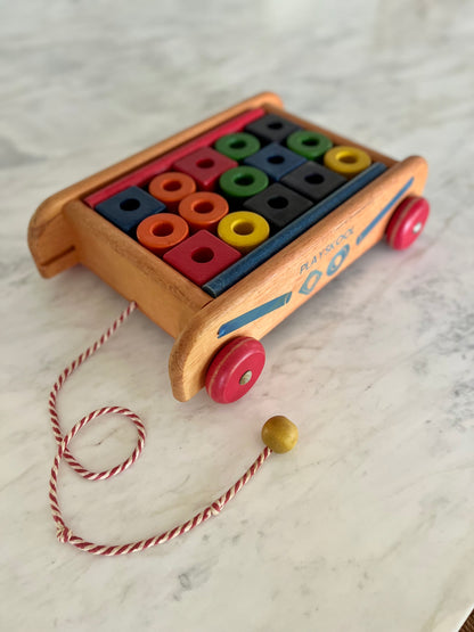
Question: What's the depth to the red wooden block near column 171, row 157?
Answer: The red wooden block near column 171, row 157 sits about 80.3 centimetres away.

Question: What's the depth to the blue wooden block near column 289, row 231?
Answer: The blue wooden block near column 289, row 231 sits about 71.9 centimetres away.

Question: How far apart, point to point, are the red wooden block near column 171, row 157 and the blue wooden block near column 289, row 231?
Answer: About 15.4 centimetres apart.

